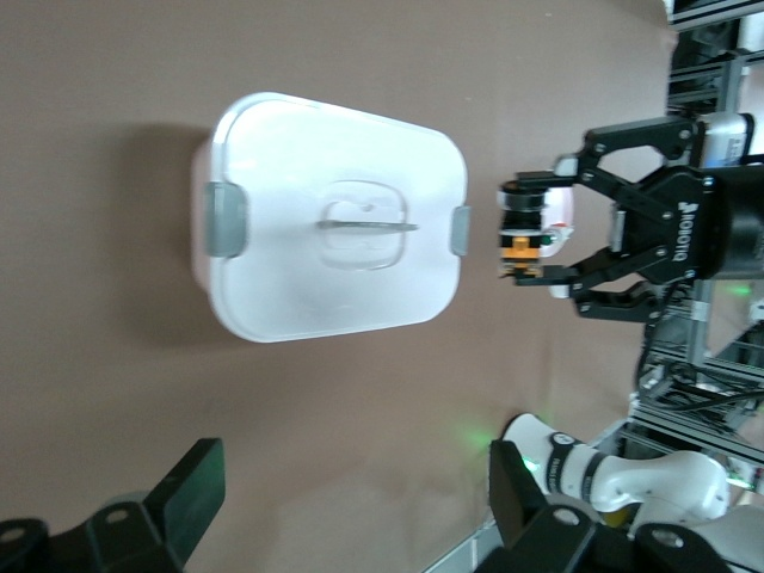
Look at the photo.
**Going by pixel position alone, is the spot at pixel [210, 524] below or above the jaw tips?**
Below.

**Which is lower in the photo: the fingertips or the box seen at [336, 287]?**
The fingertips.

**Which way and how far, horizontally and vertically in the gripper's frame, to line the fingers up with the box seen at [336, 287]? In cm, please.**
4.4 cm left; 3.8 cm up.

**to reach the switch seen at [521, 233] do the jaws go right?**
Yes.

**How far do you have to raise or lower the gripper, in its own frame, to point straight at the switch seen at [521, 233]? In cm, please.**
9.0 cm up.

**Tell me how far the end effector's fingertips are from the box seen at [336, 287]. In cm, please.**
Around 34.3 cm.

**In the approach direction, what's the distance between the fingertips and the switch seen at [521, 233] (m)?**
Around 0.194 m.

